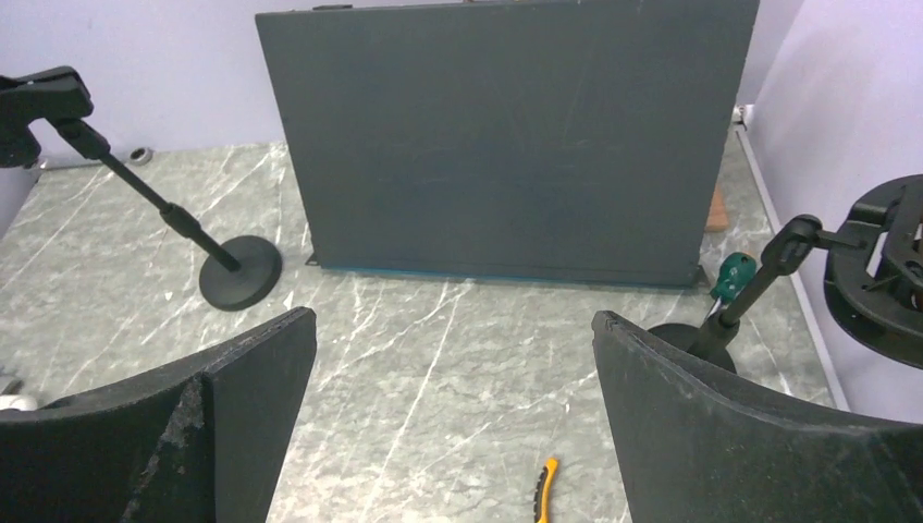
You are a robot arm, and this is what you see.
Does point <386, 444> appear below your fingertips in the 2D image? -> Yes.
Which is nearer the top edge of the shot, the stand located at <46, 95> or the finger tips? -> The stand located at <46, 95> is nearer the top of the shot than the finger tips.
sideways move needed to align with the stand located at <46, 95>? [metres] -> That's 0.324 m left.
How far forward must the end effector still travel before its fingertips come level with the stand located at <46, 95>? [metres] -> Close to 0.247 m.
